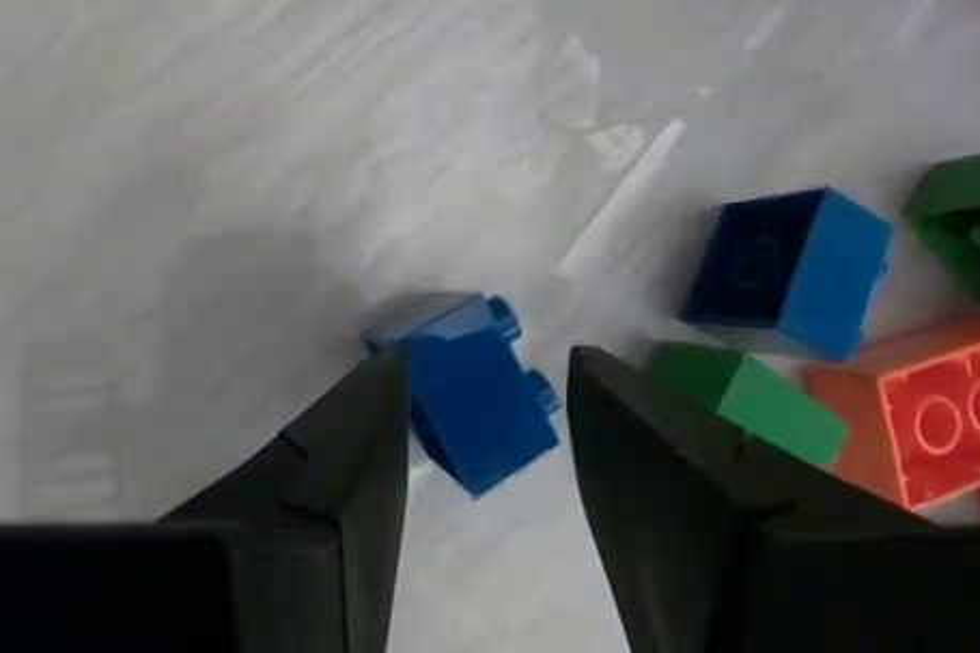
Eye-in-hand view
If you cut the photo vertically between the small blue block at pixel 464,391 and the orange brick at pixel 950,412, would the orange brick at pixel 950,412 be on the right-hand piece?
A) yes B) no
A
Would a block dropped immediately to the image-right of the orange brick at pixel 950,412 crowd the space between the orange brick at pixel 950,412 and the small blue block at pixel 464,391?
A) no B) yes
A
